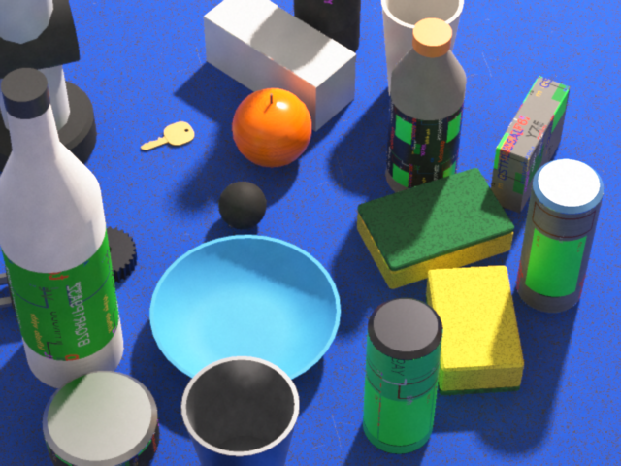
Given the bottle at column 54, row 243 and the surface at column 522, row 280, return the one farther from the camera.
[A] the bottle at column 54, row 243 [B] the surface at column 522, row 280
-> B
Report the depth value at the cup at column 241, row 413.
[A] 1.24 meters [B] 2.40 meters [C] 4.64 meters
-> A
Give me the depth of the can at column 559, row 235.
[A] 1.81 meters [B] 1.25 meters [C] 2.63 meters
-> B
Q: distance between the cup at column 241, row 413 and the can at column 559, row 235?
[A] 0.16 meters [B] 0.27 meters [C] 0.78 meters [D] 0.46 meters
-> B
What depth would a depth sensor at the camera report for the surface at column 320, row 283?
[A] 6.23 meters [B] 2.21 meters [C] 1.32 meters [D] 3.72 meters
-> C
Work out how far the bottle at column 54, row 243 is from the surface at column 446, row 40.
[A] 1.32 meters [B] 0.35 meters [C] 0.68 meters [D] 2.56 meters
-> B
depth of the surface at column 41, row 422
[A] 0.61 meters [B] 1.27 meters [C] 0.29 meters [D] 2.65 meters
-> B
